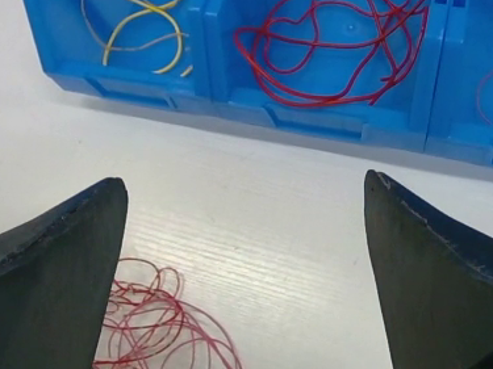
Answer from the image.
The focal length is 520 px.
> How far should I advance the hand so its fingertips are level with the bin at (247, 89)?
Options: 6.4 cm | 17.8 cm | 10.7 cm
17.8 cm
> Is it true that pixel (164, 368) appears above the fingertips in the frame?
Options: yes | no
no
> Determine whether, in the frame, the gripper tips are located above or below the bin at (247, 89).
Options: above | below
below
